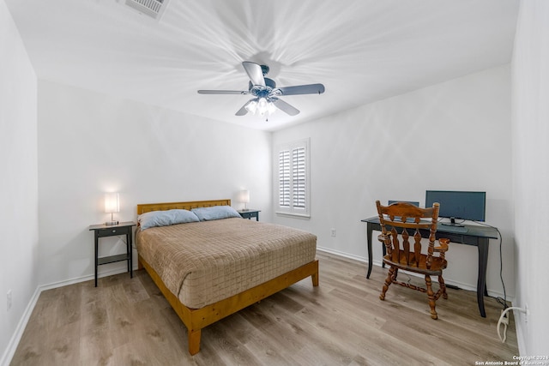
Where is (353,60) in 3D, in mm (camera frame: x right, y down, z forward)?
(843, -1303, 2371)

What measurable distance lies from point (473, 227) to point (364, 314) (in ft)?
5.28

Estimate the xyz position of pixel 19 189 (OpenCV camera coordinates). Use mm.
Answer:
(-2367, 56, 2070)

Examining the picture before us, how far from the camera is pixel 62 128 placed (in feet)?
9.77

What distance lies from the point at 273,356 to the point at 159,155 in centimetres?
338

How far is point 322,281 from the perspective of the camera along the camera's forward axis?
2.99 meters

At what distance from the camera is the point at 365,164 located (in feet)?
12.1

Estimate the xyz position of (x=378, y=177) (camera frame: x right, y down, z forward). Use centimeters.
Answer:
(165, -9, 353)

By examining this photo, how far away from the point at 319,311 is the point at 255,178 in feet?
10.9

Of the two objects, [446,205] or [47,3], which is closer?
[47,3]

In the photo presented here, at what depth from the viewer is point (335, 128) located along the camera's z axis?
411 cm

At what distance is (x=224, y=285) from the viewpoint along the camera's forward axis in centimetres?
193

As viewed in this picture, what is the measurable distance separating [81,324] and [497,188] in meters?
4.56

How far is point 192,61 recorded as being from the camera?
93.3 inches

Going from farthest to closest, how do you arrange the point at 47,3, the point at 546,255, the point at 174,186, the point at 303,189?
1. the point at 303,189
2. the point at 174,186
3. the point at 47,3
4. the point at 546,255

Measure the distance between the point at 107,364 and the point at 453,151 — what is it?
4.07 metres

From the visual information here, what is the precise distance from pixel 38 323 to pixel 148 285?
1.00 meters

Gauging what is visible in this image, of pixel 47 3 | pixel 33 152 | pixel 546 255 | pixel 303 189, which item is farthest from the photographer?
pixel 303 189

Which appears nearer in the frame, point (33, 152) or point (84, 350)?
point (84, 350)

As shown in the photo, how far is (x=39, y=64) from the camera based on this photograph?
97.7 inches

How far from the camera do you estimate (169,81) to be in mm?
2840

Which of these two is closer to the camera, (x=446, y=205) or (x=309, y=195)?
(x=446, y=205)

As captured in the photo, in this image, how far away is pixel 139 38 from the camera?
2.01 meters
